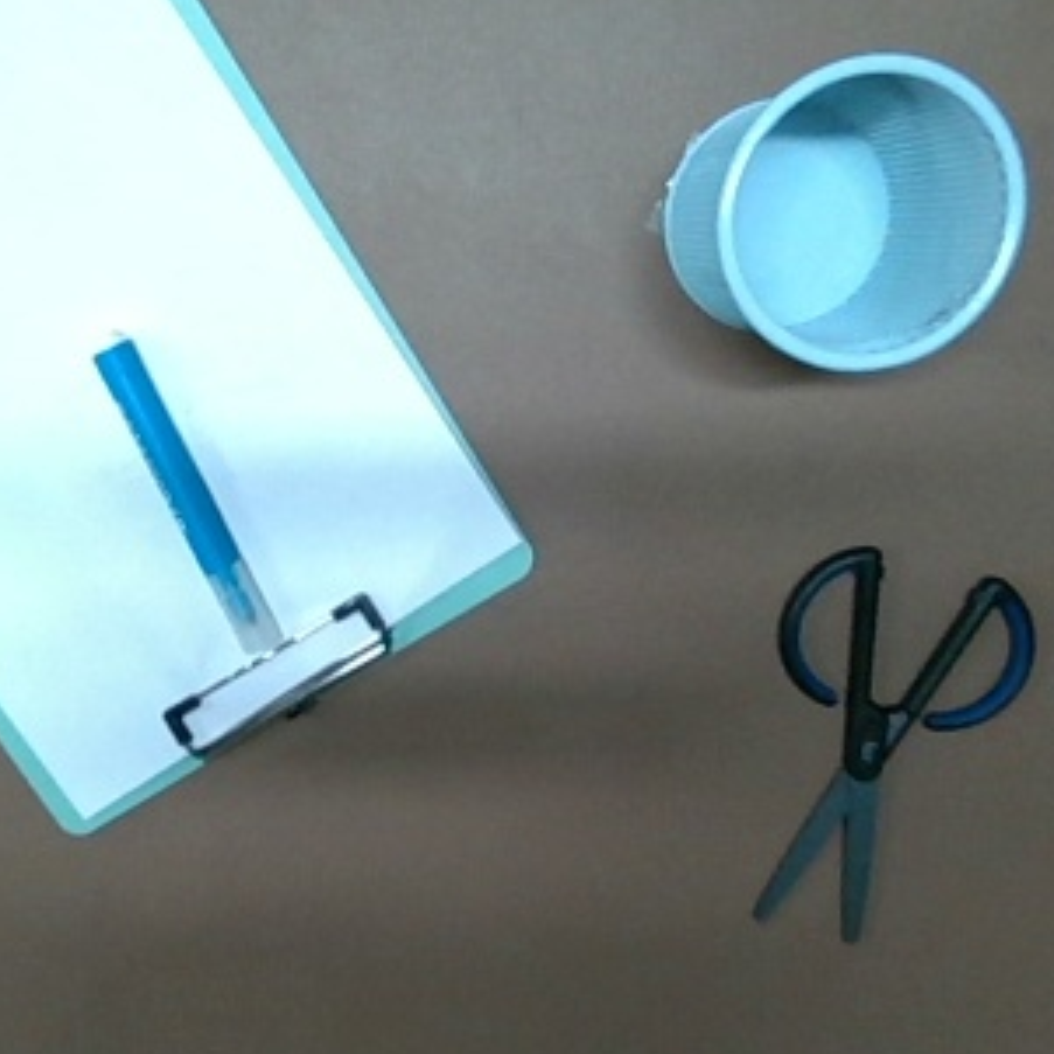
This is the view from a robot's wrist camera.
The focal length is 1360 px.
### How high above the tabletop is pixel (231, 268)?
About 0.0 centimeters

